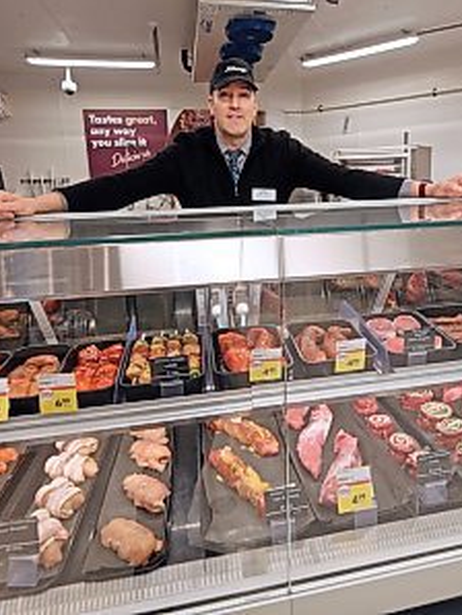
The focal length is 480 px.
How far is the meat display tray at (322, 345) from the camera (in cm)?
113.0
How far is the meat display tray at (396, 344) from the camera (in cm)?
114.3
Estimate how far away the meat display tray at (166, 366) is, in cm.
102.1
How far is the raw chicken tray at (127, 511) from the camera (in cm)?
108.0
